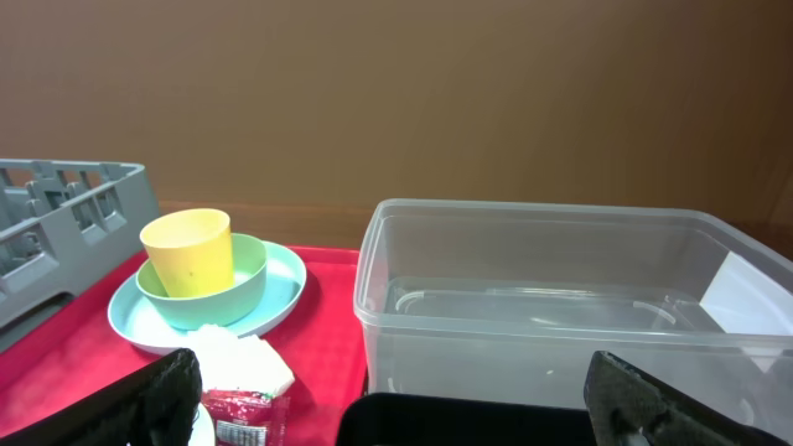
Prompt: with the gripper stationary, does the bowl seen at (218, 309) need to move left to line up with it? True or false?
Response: false

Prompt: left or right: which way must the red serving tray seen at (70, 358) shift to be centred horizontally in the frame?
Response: right

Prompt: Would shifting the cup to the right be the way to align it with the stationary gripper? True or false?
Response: true

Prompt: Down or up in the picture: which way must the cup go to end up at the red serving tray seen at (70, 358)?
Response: down

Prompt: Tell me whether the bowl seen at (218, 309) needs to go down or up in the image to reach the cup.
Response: up

